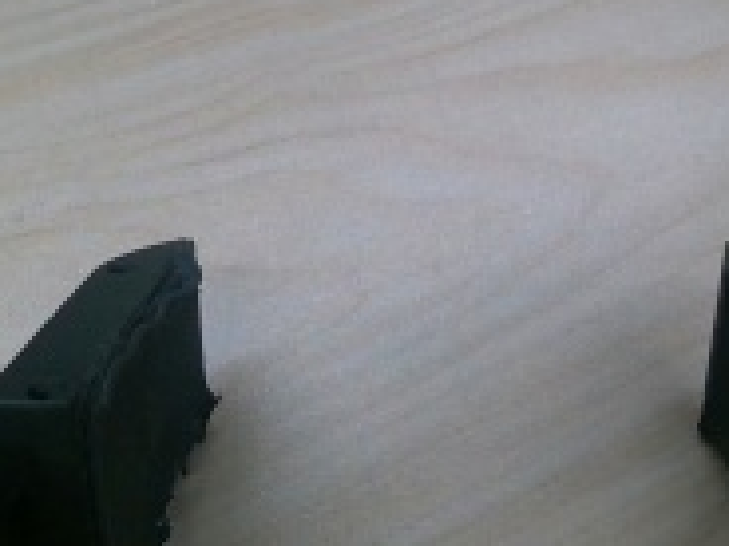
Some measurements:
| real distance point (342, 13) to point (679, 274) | 69 mm. |
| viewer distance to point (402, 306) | 117 mm. |
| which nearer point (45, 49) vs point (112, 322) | Point (112, 322). |
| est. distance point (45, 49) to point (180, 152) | 32 mm. |
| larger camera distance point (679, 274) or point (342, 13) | Point (342, 13). |
